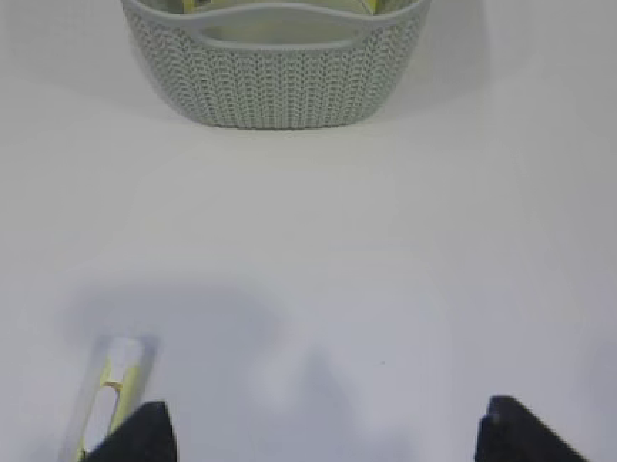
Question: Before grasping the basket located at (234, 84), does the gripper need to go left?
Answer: Yes.

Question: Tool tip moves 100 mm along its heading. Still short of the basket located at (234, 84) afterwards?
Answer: Yes.

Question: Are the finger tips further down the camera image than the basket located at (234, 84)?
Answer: Yes.

